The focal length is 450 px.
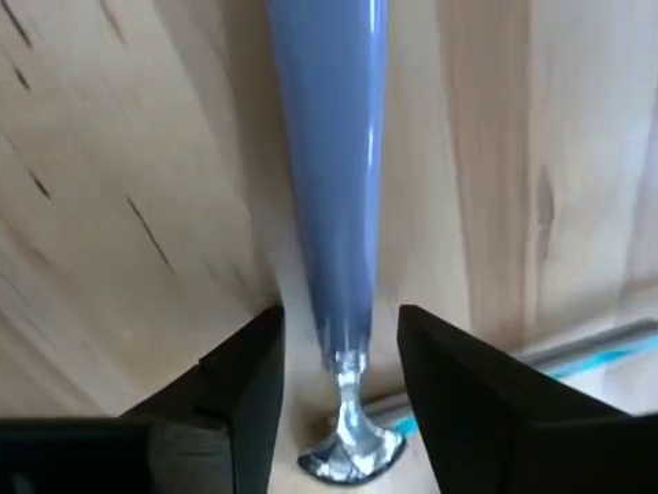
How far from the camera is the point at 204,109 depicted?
0.084m

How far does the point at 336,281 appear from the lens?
0.101 metres

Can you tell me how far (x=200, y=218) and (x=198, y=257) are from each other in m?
0.010

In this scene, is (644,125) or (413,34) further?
(644,125)

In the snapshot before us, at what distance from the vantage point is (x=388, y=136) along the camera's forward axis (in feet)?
0.318

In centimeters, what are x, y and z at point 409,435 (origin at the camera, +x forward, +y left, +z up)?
(16.3, -2.9, -6.9)

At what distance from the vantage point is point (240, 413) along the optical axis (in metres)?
0.060

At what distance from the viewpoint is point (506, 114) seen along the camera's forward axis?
10.0 centimetres

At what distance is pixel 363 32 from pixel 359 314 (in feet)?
0.206

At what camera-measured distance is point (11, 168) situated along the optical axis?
0.268 ft

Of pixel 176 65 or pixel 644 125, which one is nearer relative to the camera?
pixel 176 65

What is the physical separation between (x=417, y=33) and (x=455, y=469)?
3.17 inches

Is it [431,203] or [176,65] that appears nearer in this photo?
[176,65]

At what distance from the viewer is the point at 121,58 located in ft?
0.250

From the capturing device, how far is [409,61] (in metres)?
0.089

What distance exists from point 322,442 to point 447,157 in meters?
0.104

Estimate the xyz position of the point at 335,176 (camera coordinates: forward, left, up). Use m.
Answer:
(0.085, -0.001, 0.013)
